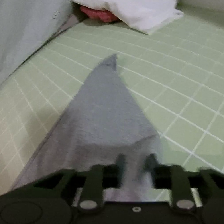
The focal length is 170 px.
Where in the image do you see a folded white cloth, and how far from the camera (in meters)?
[130, 9], 0.393 meters

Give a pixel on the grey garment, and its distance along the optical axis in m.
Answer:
(104, 104), 0.268 m

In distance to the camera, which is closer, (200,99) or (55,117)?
(200,99)

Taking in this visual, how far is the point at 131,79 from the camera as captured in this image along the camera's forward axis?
0.288 metres

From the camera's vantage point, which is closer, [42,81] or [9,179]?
[9,179]

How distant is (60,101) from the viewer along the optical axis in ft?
1.020

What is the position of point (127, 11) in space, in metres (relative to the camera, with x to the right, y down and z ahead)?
(0.032, -0.276, 0.396)

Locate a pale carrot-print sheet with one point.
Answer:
[1, 29]

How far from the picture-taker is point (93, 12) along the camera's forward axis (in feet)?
1.564

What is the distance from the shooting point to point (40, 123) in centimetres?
29.2

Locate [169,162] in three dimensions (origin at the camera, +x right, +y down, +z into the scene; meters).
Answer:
(0.067, 0.060, 0.181)

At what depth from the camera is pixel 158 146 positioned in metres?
0.197

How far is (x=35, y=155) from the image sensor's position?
0.249m

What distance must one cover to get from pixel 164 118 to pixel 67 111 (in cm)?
16.4

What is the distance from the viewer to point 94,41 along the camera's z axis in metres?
0.431

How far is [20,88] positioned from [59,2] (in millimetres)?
318

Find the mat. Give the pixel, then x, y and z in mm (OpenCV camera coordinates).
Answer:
(201, 86), at (142, -41, 237)

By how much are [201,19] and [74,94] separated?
0.406 meters

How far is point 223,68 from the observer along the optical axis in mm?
247

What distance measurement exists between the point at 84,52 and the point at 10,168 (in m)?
0.317

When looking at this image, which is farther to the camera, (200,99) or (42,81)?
(42,81)
